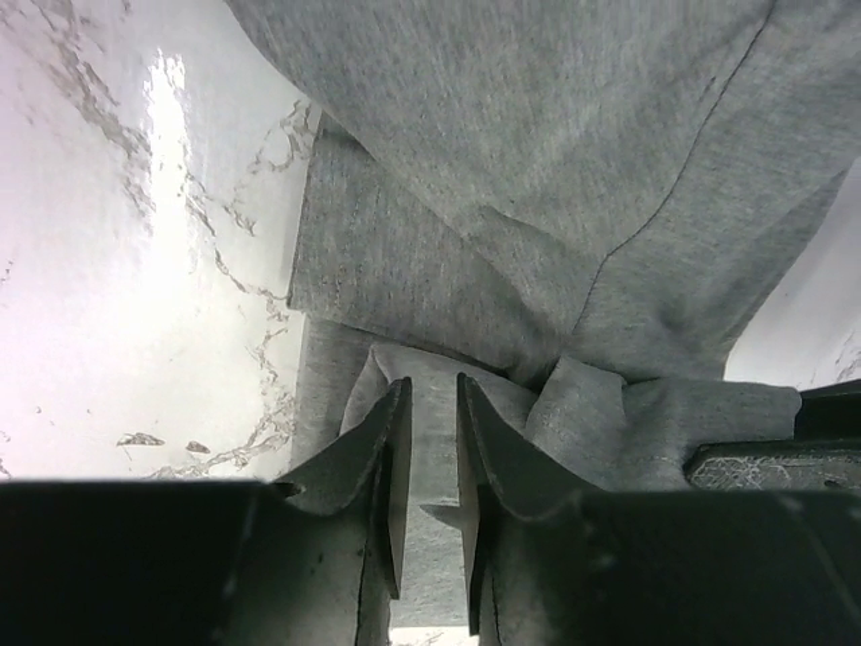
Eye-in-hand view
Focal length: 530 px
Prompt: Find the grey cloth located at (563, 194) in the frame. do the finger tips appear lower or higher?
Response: lower

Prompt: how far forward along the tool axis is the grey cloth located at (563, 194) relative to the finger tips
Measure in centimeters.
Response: 6.0

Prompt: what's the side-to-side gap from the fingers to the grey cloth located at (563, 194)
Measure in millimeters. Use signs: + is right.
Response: 42

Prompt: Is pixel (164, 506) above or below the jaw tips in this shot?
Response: below

